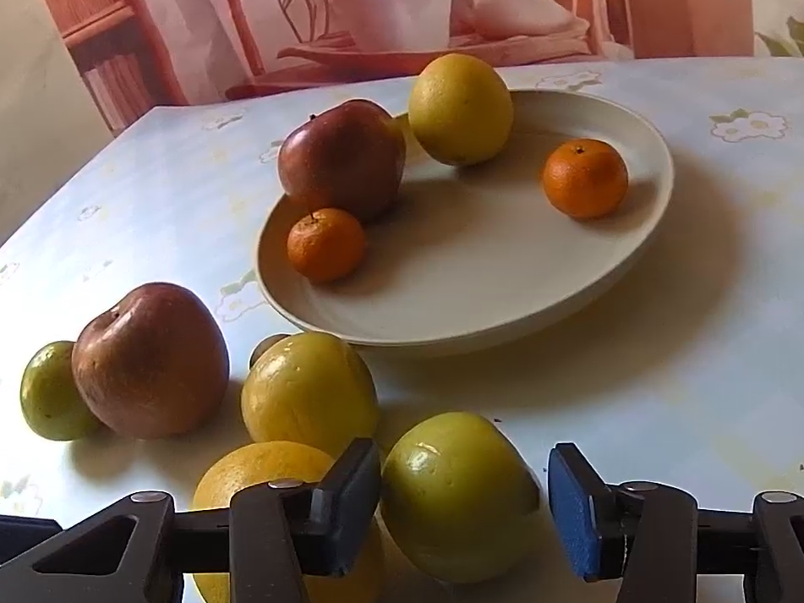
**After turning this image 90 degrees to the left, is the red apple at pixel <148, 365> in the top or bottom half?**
bottom

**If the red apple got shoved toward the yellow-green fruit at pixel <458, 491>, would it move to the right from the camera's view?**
yes

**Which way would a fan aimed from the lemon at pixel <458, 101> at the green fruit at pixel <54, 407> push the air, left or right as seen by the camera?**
left

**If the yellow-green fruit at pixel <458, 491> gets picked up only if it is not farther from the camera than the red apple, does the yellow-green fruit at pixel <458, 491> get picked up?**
yes

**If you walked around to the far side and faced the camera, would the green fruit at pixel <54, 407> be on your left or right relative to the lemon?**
right

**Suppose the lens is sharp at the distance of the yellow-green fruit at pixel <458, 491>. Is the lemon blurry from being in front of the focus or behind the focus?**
behind the focus

